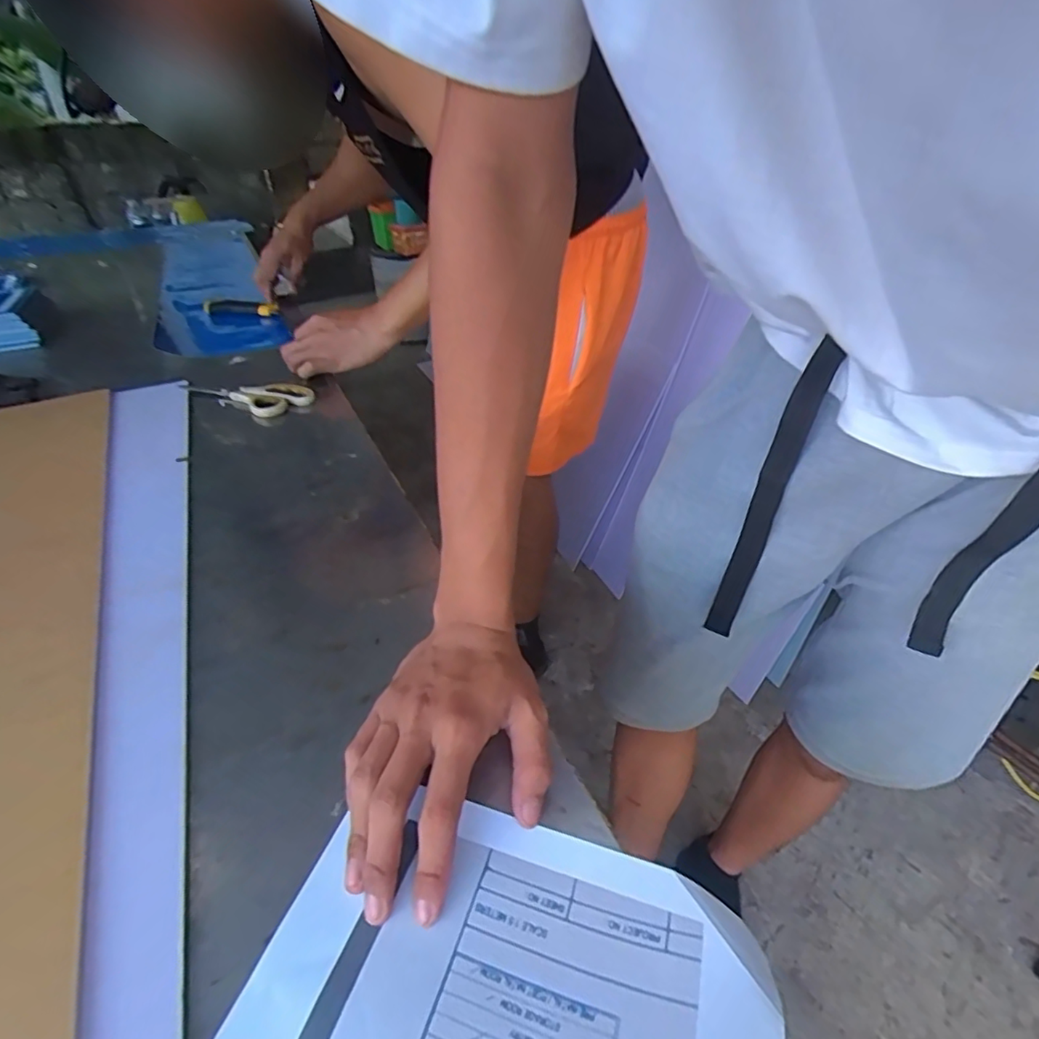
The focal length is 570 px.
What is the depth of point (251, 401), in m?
0.72
